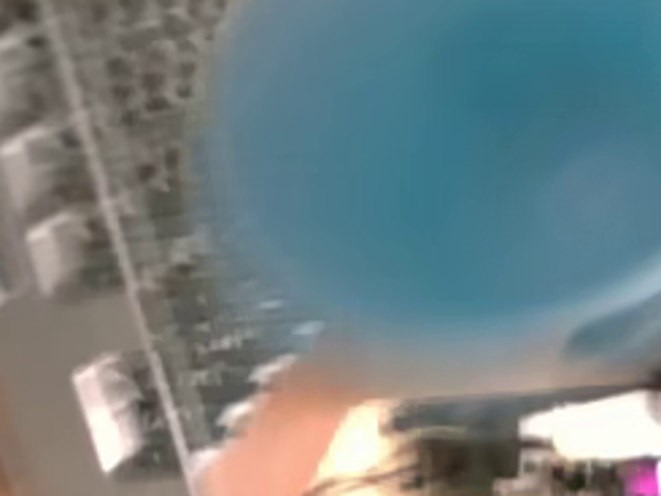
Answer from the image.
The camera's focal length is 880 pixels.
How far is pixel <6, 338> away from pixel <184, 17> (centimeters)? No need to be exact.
32 centimeters
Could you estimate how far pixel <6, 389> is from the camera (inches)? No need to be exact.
16 inches
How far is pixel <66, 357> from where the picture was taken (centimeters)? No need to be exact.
41 centimeters
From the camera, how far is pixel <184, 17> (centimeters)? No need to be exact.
65 centimeters
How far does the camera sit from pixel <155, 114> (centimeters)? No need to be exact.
60 centimeters
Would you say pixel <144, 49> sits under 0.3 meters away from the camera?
no
